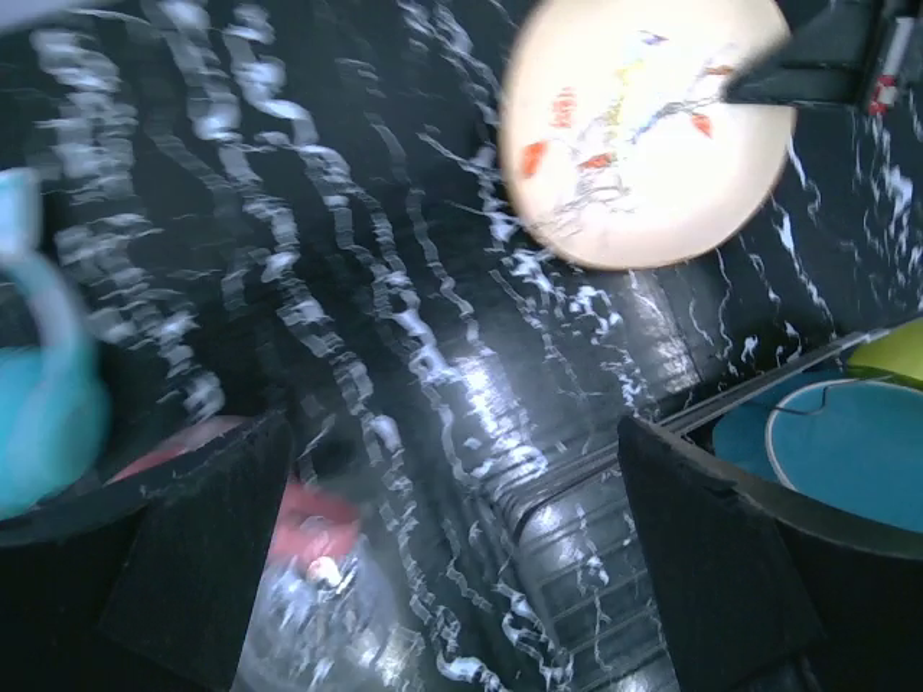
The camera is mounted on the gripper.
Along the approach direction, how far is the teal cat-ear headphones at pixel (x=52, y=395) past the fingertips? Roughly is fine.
Moving straight along its axis, the tool tip reaches the level of the teal cat-ear headphones at pixel (x=52, y=395) after 0.10 metres.

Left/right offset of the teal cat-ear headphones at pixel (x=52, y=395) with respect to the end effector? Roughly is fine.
The side offset from the fingertips to the teal cat-ear headphones at pixel (x=52, y=395) works out to 0.22 metres left.

